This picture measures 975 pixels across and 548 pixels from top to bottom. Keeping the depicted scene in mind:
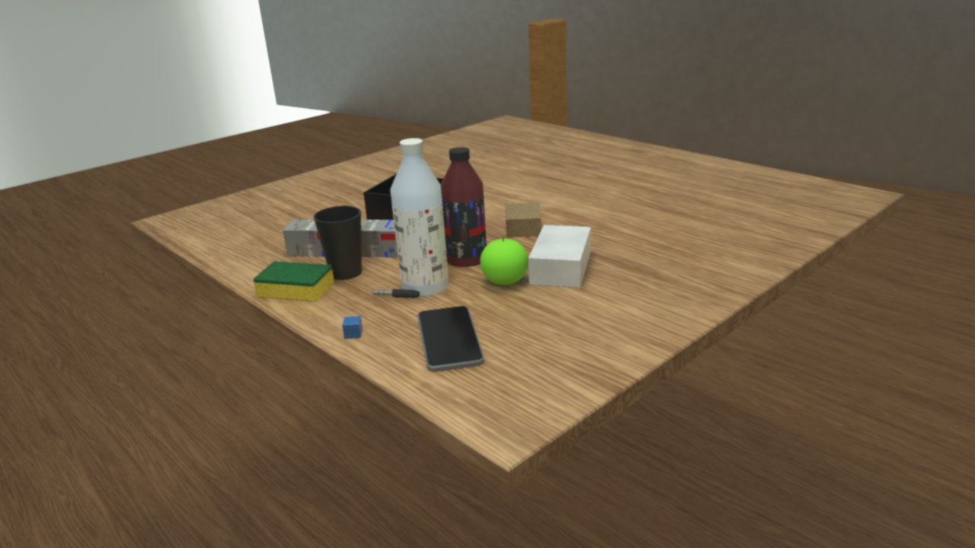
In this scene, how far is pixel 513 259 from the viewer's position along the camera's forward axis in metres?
1.029

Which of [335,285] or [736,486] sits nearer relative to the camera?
[335,285]

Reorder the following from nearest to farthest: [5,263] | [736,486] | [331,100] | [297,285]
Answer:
[297,285] < [736,486] < [5,263] < [331,100]

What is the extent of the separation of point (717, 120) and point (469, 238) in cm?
355.9

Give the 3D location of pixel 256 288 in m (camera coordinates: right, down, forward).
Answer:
(-0.332, 0.020, 1.061)

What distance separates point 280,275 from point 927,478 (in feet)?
5.788

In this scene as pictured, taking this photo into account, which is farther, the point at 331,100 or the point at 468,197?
the point at 331,100

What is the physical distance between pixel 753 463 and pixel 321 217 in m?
1.460

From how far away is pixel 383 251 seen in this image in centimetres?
116.9

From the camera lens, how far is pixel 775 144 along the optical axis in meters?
4.151

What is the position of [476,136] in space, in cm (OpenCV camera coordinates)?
(-2.7, -33.4, 179.5)

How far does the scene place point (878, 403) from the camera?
7.287 feet

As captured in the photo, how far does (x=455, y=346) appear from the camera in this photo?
0.902 m

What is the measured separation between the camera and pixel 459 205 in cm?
108.3

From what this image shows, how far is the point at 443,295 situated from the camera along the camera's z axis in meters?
1.044

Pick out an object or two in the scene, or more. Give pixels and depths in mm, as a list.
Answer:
- box (522,220): 1207 mm
- sponge (294,281): 1041 mm

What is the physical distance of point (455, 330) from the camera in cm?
93.7

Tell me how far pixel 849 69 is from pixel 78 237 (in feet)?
13.300
